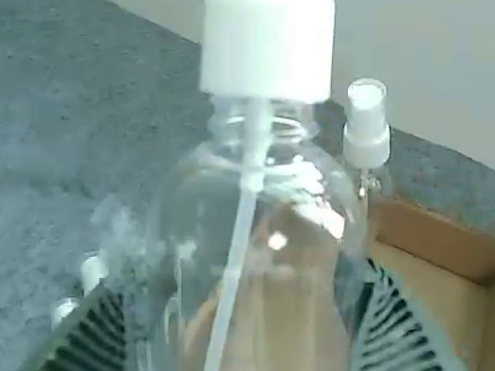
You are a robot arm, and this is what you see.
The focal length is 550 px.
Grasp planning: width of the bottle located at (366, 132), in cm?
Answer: around 2.4 cm
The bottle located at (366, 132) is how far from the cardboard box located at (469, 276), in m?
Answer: around 0.155 m
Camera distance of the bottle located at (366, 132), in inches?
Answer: around 10.2 in
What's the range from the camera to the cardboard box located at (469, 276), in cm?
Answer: around 35.6 cm
